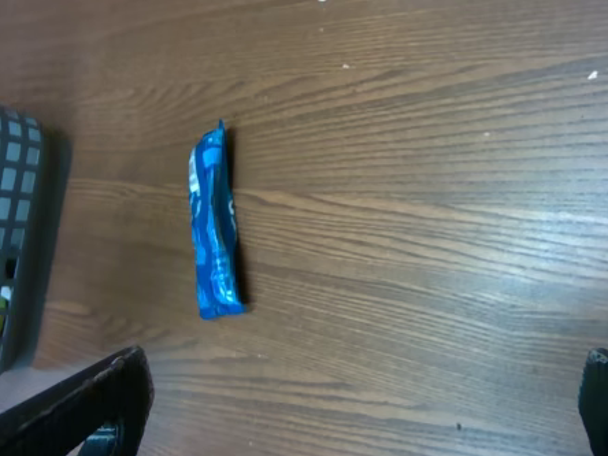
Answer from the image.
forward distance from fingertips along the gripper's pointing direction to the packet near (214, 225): 31.4 cm.
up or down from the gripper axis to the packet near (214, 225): Down.
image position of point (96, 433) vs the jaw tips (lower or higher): Lower.
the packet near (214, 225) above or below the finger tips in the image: Above.
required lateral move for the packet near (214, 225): Left.
